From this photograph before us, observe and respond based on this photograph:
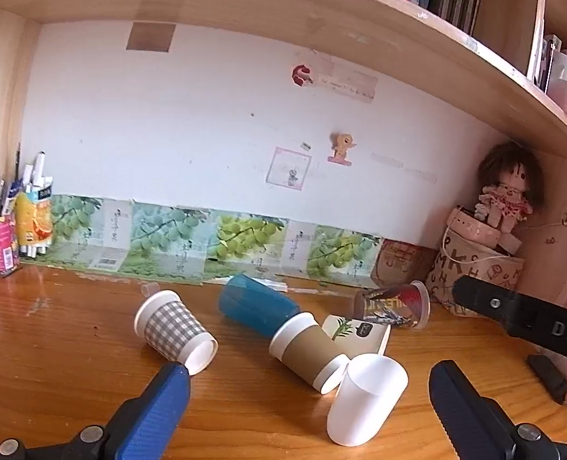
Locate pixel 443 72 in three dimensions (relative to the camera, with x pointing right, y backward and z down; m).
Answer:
(0.238, -0.429, -0.254)

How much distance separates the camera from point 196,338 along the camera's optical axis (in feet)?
1.08

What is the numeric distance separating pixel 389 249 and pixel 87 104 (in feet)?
2.28

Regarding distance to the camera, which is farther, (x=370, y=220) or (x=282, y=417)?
(x=370, y=220)

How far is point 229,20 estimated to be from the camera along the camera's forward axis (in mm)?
452

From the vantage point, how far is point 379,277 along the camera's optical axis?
737mm

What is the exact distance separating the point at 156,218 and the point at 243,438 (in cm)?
44.3

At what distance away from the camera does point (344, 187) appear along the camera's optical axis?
0.65 m

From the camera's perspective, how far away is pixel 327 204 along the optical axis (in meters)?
0.66

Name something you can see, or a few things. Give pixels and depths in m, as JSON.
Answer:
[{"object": "brown-sleeved cup", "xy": [308, 351], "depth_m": 0.350}, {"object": "grey checked cup", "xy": [173, 330], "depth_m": 0.331}, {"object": "dark patterned cup", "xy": [394, 306], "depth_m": 0.506}, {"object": "blue cup", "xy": [256, 306], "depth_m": 0.436}, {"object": "plain white cup", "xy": [367, 398], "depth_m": 0.255}, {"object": "wooden desk", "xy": [252, 452], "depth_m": 0.258}]

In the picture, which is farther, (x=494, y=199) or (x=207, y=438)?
(x=494, y=199)

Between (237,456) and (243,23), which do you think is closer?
(237,456)

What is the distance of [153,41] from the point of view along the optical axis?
1.606 feet

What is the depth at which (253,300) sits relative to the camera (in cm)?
44.1

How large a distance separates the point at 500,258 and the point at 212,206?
0.61m

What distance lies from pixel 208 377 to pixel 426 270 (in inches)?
23.97

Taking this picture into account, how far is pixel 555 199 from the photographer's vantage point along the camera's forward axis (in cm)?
57.8

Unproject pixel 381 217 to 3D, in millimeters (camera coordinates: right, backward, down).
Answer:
(209, -688, -30)
